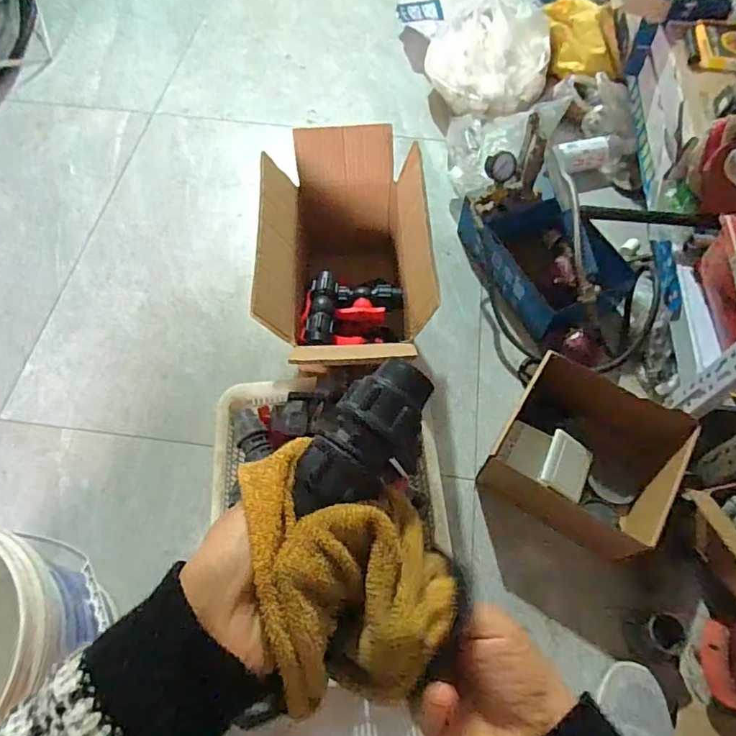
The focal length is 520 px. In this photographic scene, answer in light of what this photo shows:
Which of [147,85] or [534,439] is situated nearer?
[534,439]

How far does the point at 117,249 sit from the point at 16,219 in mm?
266

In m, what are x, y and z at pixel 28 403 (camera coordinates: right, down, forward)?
(-0.584, 0.062, 0.902)

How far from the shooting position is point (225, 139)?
1.234 meters

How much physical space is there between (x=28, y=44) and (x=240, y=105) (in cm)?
69.5

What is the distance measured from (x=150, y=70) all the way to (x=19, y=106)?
33.8cm

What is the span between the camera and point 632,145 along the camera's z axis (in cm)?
115.0

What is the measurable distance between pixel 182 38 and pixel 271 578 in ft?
5.489

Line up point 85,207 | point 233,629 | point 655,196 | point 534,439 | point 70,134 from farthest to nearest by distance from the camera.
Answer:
point 70,134, point 85,207, point 655,196, point 534,439, point 233,629

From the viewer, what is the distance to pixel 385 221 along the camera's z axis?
96.1 cm

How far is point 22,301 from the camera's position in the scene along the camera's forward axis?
1.025m

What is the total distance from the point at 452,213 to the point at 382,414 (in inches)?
36.06

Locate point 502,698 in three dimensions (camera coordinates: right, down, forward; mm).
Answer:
(69, 170, 268)

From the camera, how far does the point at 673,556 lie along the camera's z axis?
755mm

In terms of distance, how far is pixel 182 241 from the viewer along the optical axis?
3.541ft

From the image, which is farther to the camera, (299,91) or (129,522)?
(299,91)

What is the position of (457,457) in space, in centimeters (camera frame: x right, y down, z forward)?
(14.7, 14.8, 85.3)

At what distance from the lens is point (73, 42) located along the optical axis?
148.3 cm

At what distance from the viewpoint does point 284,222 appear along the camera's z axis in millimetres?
784

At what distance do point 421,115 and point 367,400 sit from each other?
1220 millimetres

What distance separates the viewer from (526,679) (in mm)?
268

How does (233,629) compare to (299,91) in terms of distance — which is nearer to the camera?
(233,629)

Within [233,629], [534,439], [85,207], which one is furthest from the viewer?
[85,207]
